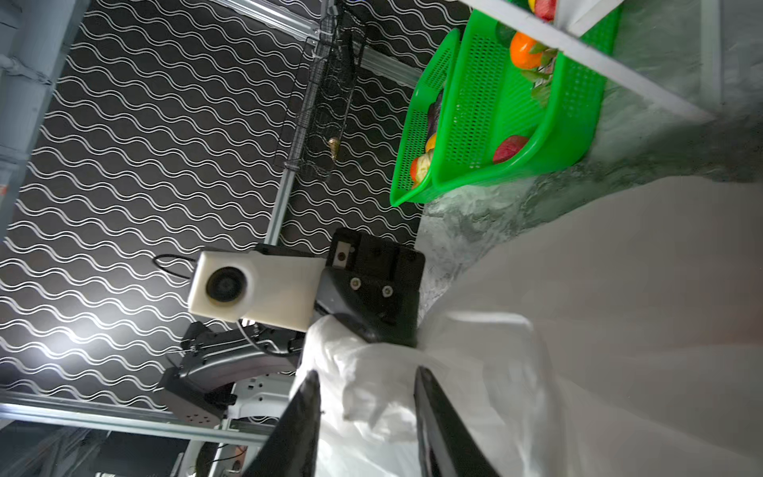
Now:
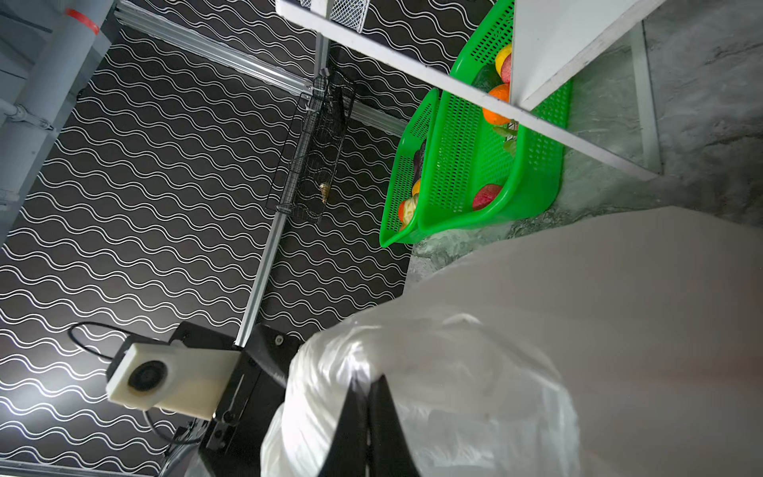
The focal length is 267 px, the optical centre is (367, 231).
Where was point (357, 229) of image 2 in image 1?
[367, 188]
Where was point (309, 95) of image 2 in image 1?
[315, 40]
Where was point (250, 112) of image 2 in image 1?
[253, 60]
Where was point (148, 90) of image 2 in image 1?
[143, 34]
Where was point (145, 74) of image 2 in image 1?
[138, 16]
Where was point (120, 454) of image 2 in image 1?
[150, 394]
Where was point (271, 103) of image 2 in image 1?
[275, 49]
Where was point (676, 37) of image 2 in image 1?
out of view
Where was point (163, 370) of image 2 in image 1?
moved
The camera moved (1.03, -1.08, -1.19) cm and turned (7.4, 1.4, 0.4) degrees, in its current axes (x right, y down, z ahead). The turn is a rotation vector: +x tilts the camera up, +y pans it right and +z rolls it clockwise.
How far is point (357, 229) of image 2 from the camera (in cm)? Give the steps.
Match in image 1: (367, 188)
Lens distortion: small
With the camera's turn undone = (367, 188) rotated by (-7.4, -1.4, -0.4) degrees = (360, 223)
Shift in y = 223 - 229 = -6 px, too small to triangulate
Depth by eye ≈ 81.6 cm
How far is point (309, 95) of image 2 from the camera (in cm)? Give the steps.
Match in image 1: (315, 40)
Lens distortion: small, but non-square pixels can throw off triangulation
Depth by eye ≈ 81.2 cm
